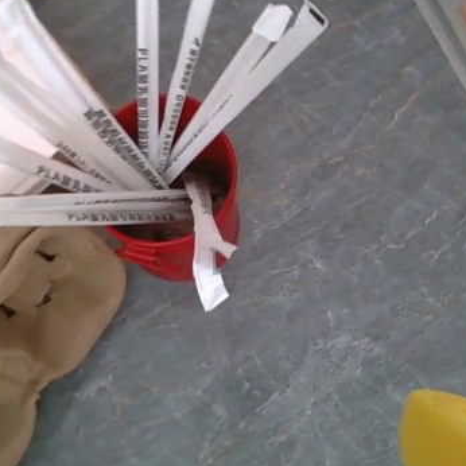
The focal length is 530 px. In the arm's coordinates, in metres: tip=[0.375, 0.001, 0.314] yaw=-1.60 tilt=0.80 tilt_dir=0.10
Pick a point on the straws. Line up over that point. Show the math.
Straws: at (146, 46)
Spot straight below the gripper: (244, 406)
Gap right in the picture: about -0.044 m
Gap up in the picture: about 0.195 m
Picture right, in the arm's axes = (cos(yaw), sin(yaw)) = (cos(-1.60), sin(-1.60)) = (-0.029, -1.000)
Picture up, in the arm's axes = (-sin(yaw), cos(yaw)) = (1.000, -0.029)
Move = gap right * picture right + gap up * picture up = -0.044 * (-0.029, -1.000) + 0.195 * (1.000, -0.029) = (0.196, 0.038) m
Target = tip + move = (0.375, 0.001) + (0.196, 0.038) = (0.571, 0.039) m
Distance to move = sqrt(0.196^2 + 0.038^2) = 0.200 m
Lined up before moving (within 0.02 m)? 0.200 >= 0.02, so no
